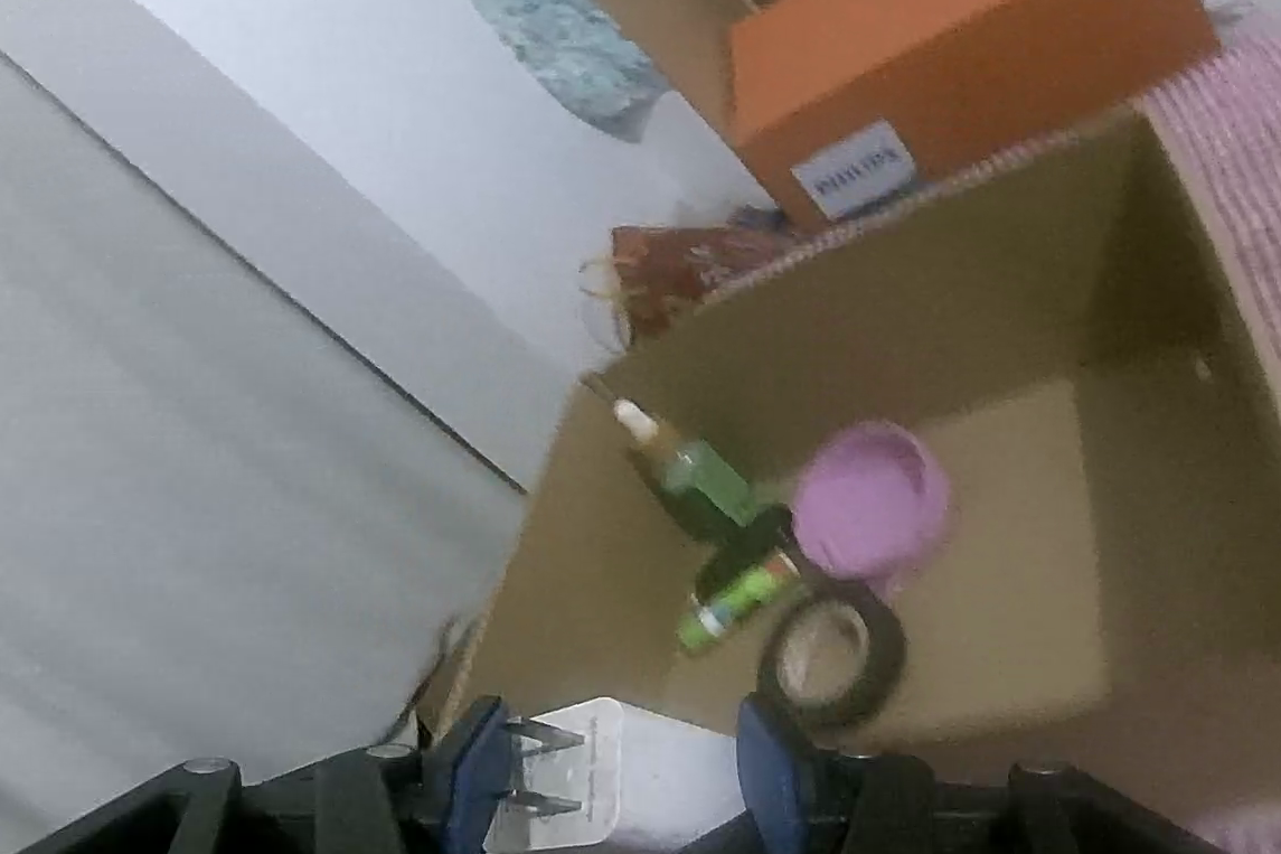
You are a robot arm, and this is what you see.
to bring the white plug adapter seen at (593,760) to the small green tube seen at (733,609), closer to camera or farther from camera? farther
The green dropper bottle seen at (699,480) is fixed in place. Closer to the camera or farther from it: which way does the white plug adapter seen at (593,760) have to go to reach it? farther
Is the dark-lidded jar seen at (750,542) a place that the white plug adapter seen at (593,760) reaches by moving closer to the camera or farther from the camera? farther
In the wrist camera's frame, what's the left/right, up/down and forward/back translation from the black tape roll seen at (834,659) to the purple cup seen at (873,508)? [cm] right by 2.2, then up by 6.4, then forward by 1.8
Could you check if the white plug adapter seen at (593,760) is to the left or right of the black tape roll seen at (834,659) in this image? left
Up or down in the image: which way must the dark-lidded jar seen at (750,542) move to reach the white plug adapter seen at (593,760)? down
